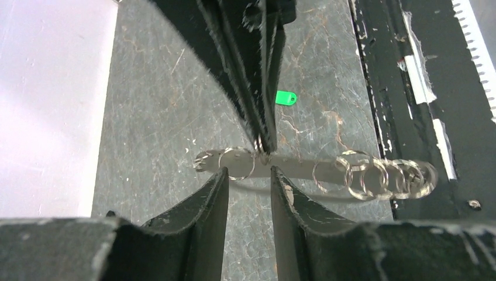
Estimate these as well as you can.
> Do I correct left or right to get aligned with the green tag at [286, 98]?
right
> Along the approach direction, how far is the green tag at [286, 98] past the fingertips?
roughly 23.9 centimetres
